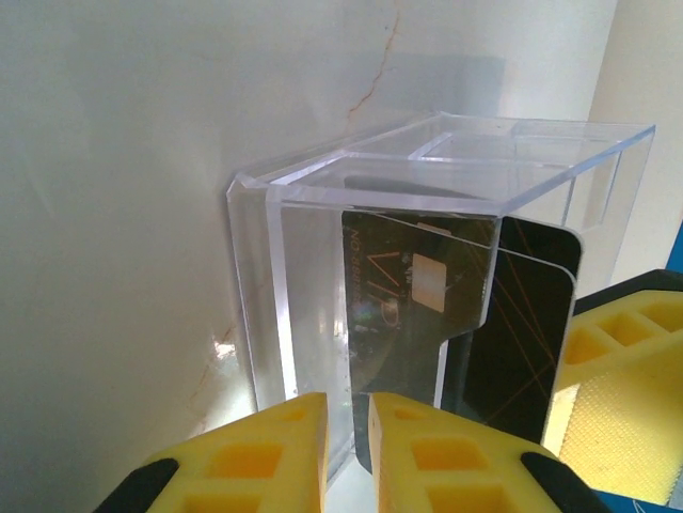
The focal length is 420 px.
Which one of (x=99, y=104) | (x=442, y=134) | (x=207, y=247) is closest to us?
(x=99, y=104)

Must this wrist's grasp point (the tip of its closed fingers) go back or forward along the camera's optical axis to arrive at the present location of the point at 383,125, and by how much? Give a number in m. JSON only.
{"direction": "forward", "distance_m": 0.024}

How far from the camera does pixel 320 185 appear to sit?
79 mm

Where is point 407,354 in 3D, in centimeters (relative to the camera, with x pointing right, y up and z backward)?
(1.4, -2.2, -9.2)

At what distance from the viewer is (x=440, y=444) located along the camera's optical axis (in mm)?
70

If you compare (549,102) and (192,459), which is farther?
(549,102)

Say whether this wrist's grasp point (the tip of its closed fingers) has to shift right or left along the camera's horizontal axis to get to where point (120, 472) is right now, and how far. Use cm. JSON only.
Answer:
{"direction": "left", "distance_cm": 4.1}

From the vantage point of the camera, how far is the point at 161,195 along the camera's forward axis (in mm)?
67

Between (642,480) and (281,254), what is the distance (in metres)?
0.11

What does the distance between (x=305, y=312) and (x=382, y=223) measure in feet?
0.12

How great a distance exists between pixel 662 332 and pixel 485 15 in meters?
0.13

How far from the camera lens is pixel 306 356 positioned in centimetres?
11.4

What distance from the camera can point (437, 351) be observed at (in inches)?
3.44

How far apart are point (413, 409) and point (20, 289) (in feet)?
0.21

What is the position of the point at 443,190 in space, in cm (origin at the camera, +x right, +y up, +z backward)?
(1.9, 1.2, -7.7)

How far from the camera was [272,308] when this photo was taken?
0.320 ft

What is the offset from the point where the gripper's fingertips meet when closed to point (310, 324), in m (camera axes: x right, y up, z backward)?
(-0.010, 0.017, -0.018)

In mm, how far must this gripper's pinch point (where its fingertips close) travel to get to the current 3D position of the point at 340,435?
56

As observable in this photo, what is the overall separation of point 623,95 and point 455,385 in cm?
54.2

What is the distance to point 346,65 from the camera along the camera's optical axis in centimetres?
9.7

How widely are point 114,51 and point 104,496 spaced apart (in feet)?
0.24

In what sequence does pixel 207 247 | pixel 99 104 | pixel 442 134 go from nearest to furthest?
pixel 99 104 < pixel 207 247 < pixel 442 134

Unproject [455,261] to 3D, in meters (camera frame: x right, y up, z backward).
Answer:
(0.021, -0.001, -0.077)

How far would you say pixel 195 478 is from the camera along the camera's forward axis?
0.191 feet

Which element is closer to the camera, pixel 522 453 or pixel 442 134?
pixel 522 453

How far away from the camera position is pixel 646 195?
19.79 inches
